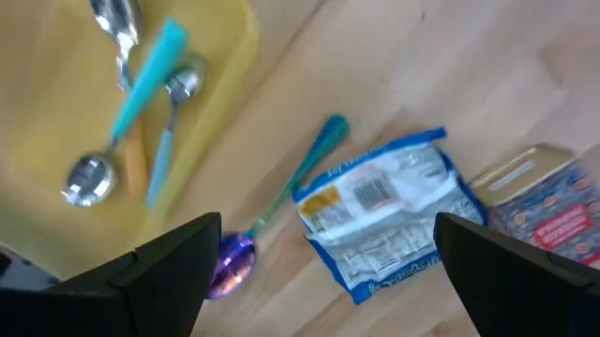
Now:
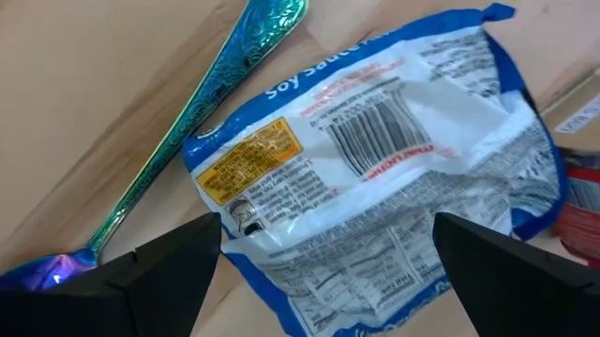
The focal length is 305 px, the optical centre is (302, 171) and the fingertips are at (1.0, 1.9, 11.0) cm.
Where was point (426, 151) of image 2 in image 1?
[398, 201]
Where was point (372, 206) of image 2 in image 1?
[372, 224]
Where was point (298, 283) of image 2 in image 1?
[340, 255]
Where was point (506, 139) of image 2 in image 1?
[438, 197]
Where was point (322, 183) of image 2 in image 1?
[350, 213]
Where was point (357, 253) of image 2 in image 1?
[367, 244]
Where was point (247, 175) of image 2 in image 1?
[318, 207]
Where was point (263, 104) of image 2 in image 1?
[326, 178]
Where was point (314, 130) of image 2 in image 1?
[347, 190]
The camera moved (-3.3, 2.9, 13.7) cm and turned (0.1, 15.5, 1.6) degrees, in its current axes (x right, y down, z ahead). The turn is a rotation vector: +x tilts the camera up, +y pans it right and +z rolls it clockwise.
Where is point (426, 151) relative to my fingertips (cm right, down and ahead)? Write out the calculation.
Same point in image 1: (398, 201)
Lens distortion: small
Corrected for the turn = (398, 201) rotated by (-0.1, -15.5, -1.6) degrees = (313, 199)
Shift in x = 313 - 426 = -113 px
Pixels from centre = 313 - 302 = 11 px
Depth = (focal length * move right - pixels from centre * move ahead) / shift = (305 * (-3.3) - 11 * 13.7) / (-113) = (-1006.5 - 150.7) / (-113) = -1157.2 / (-113) = 10.2 cm
Right of the camera = (x - centre x) * depth / focal length = (426 - 302) * 10.2 / 305 = 4.1 cm
Down from the camera = (y - centre y) * depth / focal length = (151 - 171) * 10.2 / 305 = -0.7 cm
From the fingertips = (right, down, depth) - fingertips = (4.1, -0.7, 10.2) - (1.0, 1.9, 11.0) = (3.1, -2.6, -0.8) cm
Between the fingers? no
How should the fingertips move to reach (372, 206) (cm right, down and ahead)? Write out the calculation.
Same point in image 1: (372, 224)
Lens distortion: small
Corrected for the turn = (372, 224) rotated by (-0.1, -15.5, -1.6) degrees = (290, 222)
Shift in x = 290 - 372 = -82 px
Pixels from centre = 290 - 302 = -12 px
Depth = (focal length * move right - pixels from centre * move ahead) / shift = (305 * (-3.3) - (-12) * 13.7) / (-82) = (-1006.5 - (-164.4)) / (-82) = -842.1 / (-82) = 10.3 cm
Right of the camera = (x - centre x) * depth / focal length = (372 - 302) * 10.3 / 305 = 2.4 cm
Down from the camera = (y - centre y) * depth / focal length = (206 - 171) * 10.3 / 305 = 1.2 cm
From the fingertips = (right, down, depth) - fingertips = (2.4, 1.2, 10.3) - (1.0, 1.9, 11.0) = (1.4, -0.7, -0.7) cm
Between the fingers? yes
